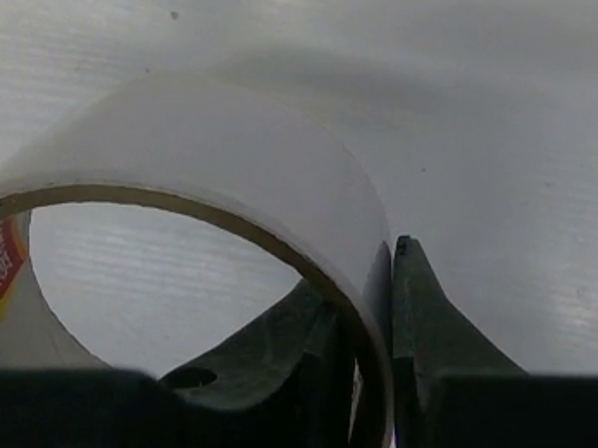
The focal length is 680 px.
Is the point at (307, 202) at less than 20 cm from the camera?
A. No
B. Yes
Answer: B
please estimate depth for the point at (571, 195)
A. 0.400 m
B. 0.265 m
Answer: B
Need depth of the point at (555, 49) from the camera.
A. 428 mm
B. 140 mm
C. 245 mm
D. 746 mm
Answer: C
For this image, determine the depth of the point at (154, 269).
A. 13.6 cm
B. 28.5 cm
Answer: B
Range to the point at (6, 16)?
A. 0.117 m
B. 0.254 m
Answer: B
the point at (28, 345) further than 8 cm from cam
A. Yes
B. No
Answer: A
